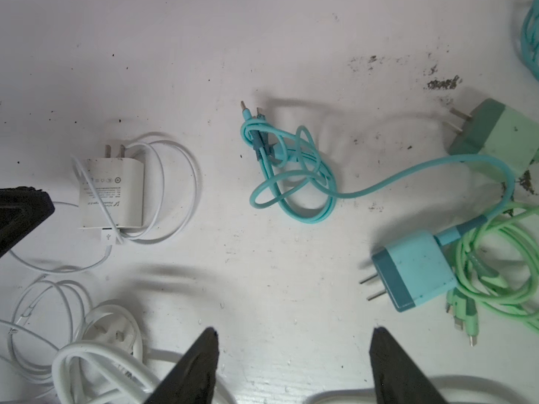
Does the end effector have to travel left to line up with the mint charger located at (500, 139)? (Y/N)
N

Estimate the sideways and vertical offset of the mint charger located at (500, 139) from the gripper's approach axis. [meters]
0.147 m to the right; 0.042 m up

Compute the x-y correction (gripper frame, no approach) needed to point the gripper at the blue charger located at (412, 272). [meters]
0.083 m to the right; 0.035 m down

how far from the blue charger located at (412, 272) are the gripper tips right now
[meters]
0.115 m

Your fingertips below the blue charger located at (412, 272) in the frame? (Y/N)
Y

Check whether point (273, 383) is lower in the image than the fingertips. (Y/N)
Y

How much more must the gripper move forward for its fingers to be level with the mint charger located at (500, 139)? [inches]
4.4 in

